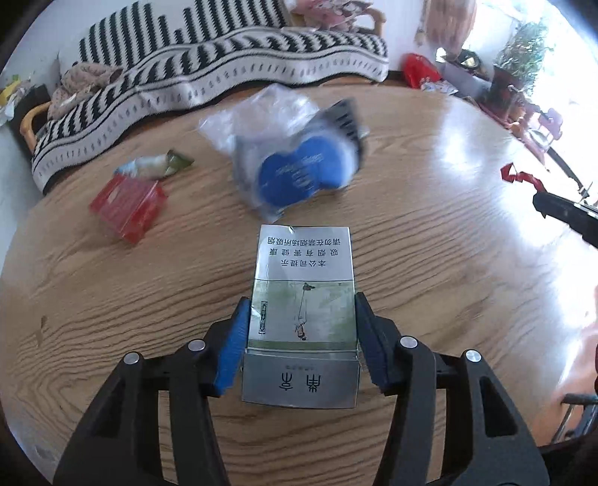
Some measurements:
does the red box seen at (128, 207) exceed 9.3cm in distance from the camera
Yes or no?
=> yes
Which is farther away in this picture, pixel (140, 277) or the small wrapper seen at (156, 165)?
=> the small wrapper seen at (156, 165)
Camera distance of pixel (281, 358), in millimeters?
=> 97mm
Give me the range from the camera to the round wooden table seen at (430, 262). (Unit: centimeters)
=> 15.4cm
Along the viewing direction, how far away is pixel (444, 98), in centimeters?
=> 36.2cm
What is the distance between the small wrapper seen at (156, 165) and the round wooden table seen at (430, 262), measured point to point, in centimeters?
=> 27.3cm
